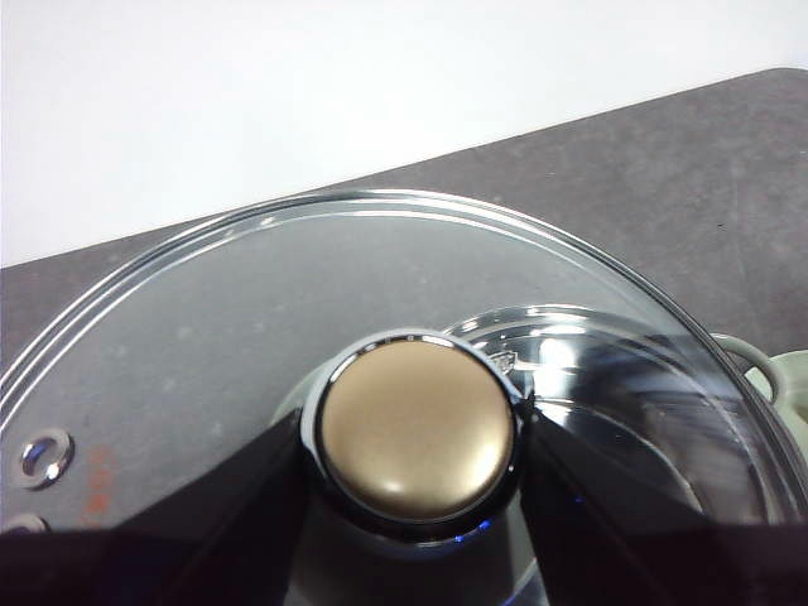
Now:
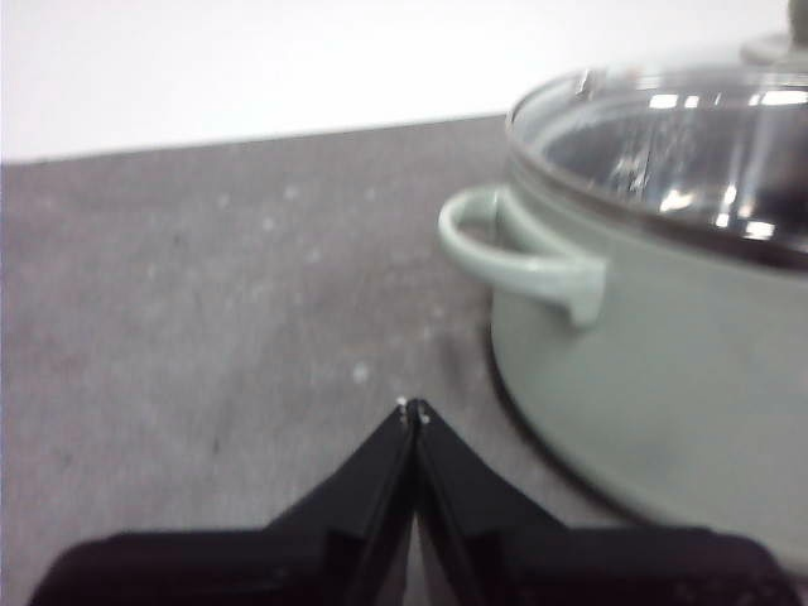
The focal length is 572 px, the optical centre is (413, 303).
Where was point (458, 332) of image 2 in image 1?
hidden
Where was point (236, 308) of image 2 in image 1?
hidden
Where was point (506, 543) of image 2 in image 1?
on the gripper
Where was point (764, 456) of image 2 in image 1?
out of view
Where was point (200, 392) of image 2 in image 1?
out of view
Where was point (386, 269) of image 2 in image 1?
hidden
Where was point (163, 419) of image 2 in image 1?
out of view
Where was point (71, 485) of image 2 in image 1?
out of view
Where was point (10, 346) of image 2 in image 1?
out of view
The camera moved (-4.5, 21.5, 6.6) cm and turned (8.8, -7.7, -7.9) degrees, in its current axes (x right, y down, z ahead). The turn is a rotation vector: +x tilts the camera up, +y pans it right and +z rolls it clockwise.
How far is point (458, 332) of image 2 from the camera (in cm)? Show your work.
Same point in image 1: hidden, so can't triangulate
Depth by eye: about 36.0 cm
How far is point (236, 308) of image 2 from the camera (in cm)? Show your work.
Same point in image 1: hidden, so can't triangulate
Depth by eye: about 39.9 cm
